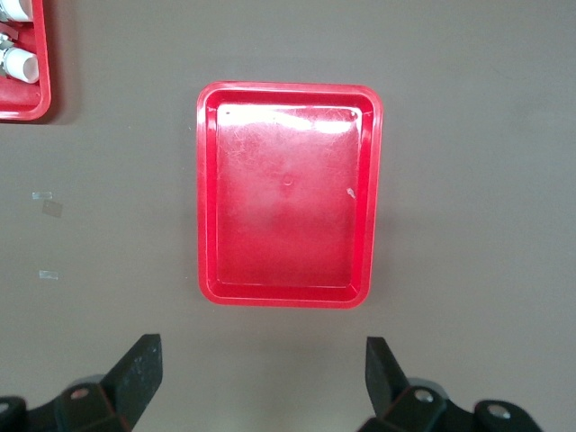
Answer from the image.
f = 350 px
**what is distance of the red tray @ x=288, y=207 to the camera
(Unit: inches) Answer in a sentence.**
The estimated depth of the red tray @ x=288, y=207 from the camera is 21.4 inches.

**Guess how far the spot at x=67, y=208 is from the lens. (Unit: inches) Answer in a sentence.**
In this image, the depth of the spot at x=67, y=208 is roughly 21.6 inches.

**How far into the scene is the spot at x=476, y=101, counting from the camera? (Unit: inches) Answer in a sentence.**
The estimated depth of the spot at x=476, y=101 from the camera is 20.2 inches.

**How much farther from the viewer is the spot at x=227, y=373 than the spot at x=525, y=29? (Unit: inches) Answer in a sentence.**
With the spot at x=525, y=29 set to zero depth, the spot at x=227, y=373 sits at 4.0 inches.

**Range to the spot at x=233, y=297? (Unit: inches) Answer in a sentence.**
Seen from the camera, the spot at x=233, y=297 lies at a depth of 21.3 inches.

